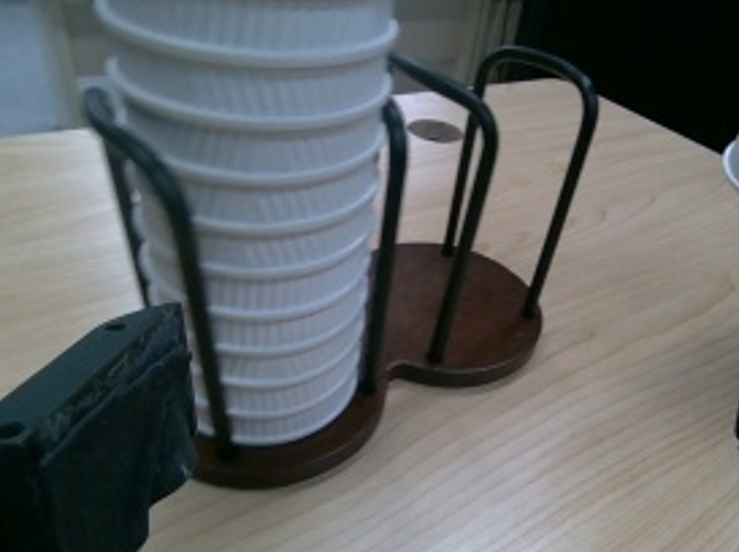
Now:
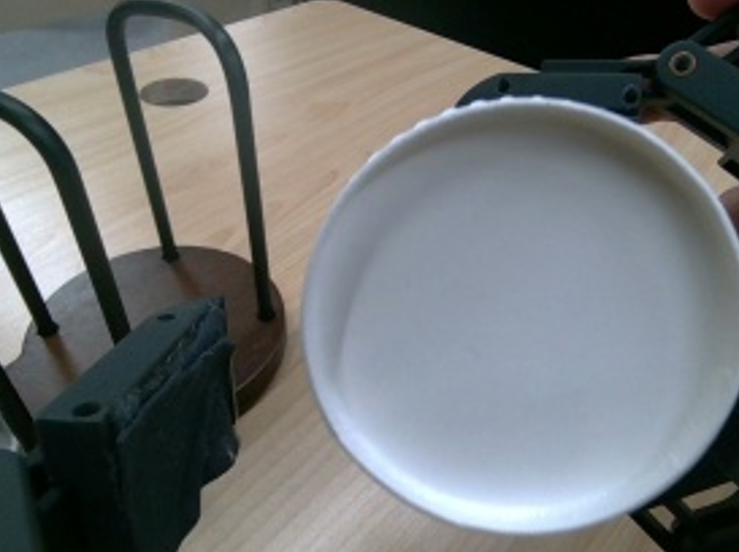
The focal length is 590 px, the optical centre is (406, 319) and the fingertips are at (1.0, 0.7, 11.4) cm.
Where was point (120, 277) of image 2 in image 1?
[407, 260]
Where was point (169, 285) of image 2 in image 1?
[445, 274]
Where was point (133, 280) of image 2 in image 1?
[417, 264]
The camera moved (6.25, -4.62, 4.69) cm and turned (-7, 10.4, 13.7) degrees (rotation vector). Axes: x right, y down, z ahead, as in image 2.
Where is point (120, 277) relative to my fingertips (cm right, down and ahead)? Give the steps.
Same point in image 1: (407, 260)
Lens distortion: small
Without the rotation = (407, 260) rotated by (7, -10.4, -13.7) degrees = (275, 199)
Parallax in x = 275 − 120 = 155 px
Pixels from centre = 275 − 406 = -131 px
Depth = (focal length × move right − pixels from centre × move ahead) ÷ parallax = (590 × 6.25 − (-131) × 4.69) ÷ 155 = (3687.5 − (-614.39)) ÷ 155 = 4301.89 ÷ 155 = 27.8 cm
Right of the camera = (x − centre x) × depth ÷ focal length = (120 − 406) × 27.8 ÷ 590 = -13.5 cm
Down from the camera = (y − centre y) × depth ÷ focal length = (277 − 319) × 27.8 ÷ 590 = -2.0 cm
From the fingertips = (right, down, depth) − fingertips = (-13.5, -2.0, 27.8) − (1.0, 0.7, 11.4) = (-14.5, -2.7, 16.4) cm
Between the fingers? no
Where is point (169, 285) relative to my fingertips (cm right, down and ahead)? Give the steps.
Same point in image 1: (445, 274)
Lens distortion: small
Without the rotation = (445, 274) rotated by (7, -10.4, -13.7) degrees = (317, 205)
Parallax in x = 317 − 169 = 148 px
Pixels from centre = 317 − 406 = -89 px
Depth = (focal length × move right − pixels from centre × move ahead) ÷ parallax = (590 × 6.25 − (-89) × 4.69) ÷ 148 = (3687.5 − (-417.41)) ÷ 148 = 4104.91 ÷ 148 = 27.7 cm
Right of the camera = (x − centre x) × depth ÷ focal length = (169 − 406) × 27.7 ÷ 590 = -11.1 cm
Down from the camera = (y − centre y) × depth ÷ focal length = (285 − 319) × 27.7 ÷ 590 = -1.6 cm
From the fingertips = (right, down, depth) − fingertips = (-11.1, -1.6, 27.7) − (1.0, 0.7, 11.4) = (-12.1, -2.3, 16.3) cm
Between the fingers? no
